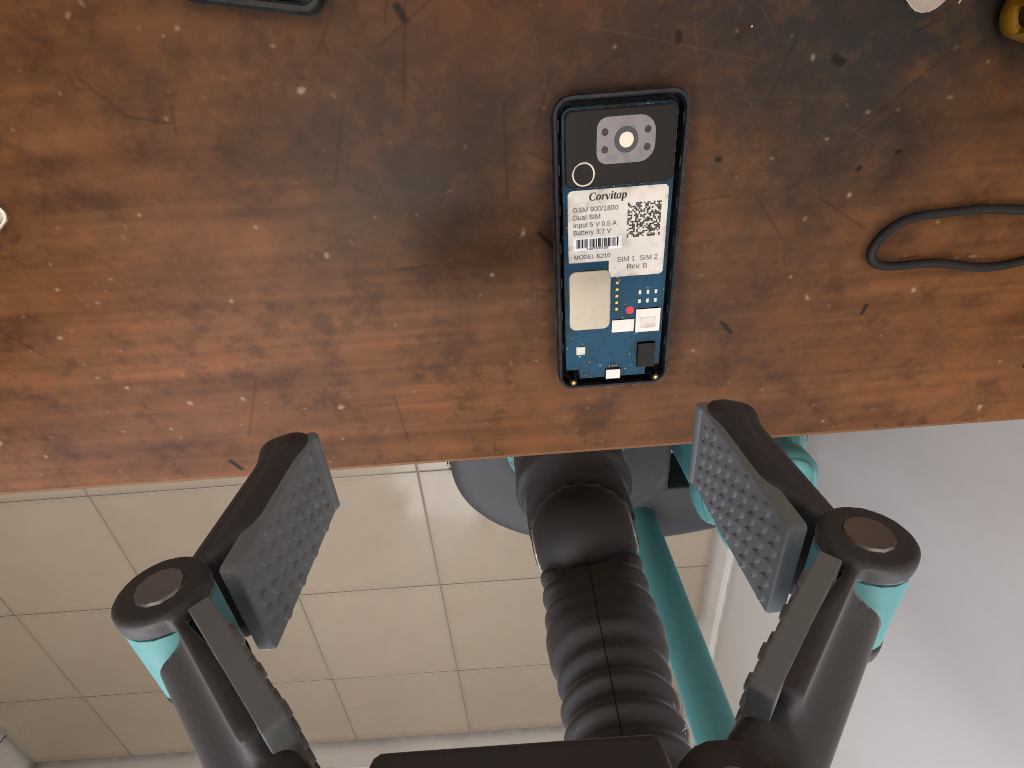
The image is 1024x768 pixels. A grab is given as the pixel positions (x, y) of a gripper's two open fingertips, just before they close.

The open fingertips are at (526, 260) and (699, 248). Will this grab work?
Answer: Yes

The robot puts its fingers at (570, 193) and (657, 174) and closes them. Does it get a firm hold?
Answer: No

